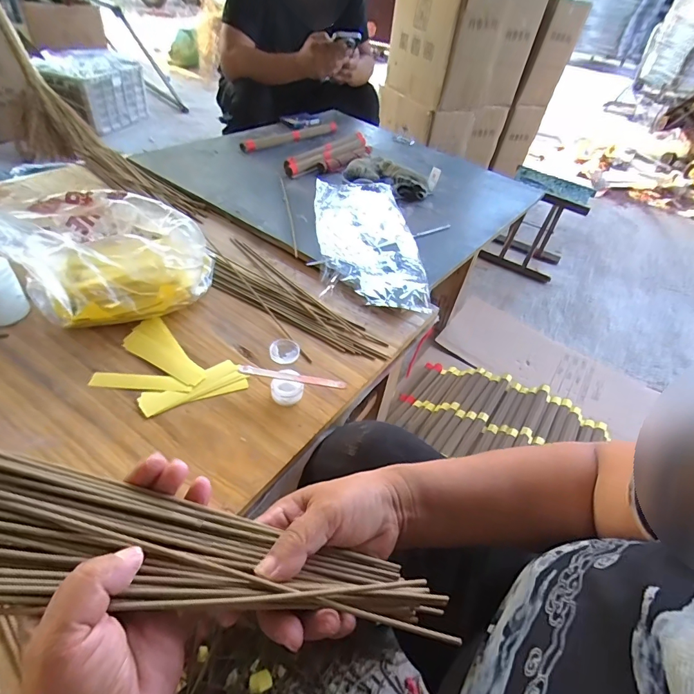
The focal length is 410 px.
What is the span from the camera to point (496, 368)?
1173 millimetres

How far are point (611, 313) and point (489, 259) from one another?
18.51 inches

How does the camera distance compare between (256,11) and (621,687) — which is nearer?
(621,687)

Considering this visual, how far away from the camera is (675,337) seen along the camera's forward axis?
137.7 cm

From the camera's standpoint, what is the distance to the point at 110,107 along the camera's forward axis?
2.042 m

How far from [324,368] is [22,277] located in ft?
1.316

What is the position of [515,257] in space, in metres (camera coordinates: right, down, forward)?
(0.692, -0.368, 1.669)

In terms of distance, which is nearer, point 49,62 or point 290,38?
point 290,38

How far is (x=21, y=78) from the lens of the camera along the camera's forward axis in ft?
5.409

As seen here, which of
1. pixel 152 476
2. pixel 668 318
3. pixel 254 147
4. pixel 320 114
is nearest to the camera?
pixel 152 476

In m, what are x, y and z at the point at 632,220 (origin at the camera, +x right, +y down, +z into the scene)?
(1.462, -0.648, 2.088)

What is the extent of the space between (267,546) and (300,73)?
1.283m

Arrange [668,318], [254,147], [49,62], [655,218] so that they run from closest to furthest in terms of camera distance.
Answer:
1. [254,147]
2. [668,318]
3. [49,62]
4. [655,218]

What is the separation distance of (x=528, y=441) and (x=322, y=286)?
51.9cm

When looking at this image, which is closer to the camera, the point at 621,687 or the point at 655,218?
the point at 621,687

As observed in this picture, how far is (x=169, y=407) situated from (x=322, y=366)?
18.2 centimetres

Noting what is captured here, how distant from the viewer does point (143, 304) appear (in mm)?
502

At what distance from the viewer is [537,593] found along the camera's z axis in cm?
23.3

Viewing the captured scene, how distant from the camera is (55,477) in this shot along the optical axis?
0.734 feet

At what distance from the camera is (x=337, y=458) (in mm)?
405

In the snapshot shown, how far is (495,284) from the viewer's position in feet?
4.890

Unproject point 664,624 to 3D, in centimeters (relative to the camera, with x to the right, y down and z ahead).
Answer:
(11.8, 10.4, 15.2)

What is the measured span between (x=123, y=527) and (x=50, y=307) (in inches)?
15.55
